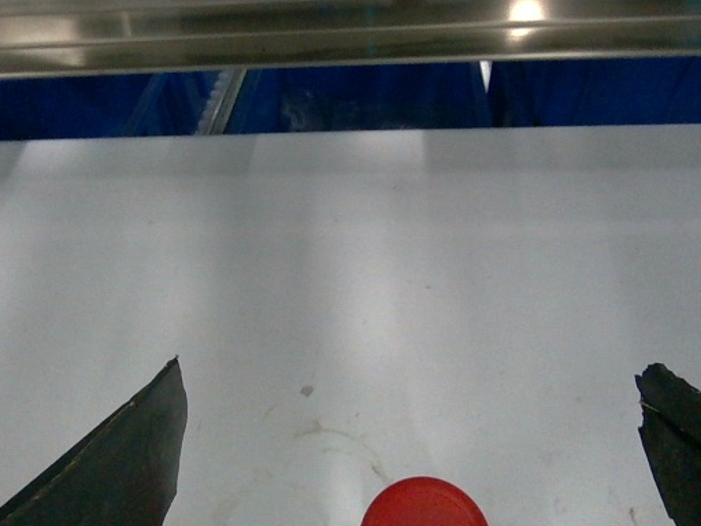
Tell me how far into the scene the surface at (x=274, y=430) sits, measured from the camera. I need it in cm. About 24.5 cm.
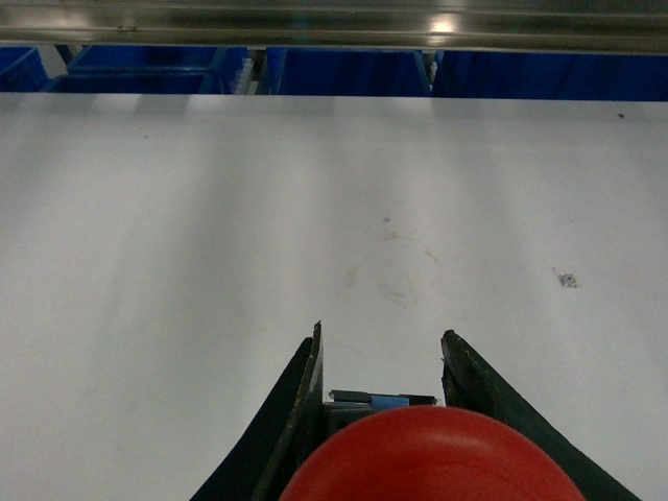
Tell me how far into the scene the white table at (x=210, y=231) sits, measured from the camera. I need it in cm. About 36.0 cm.
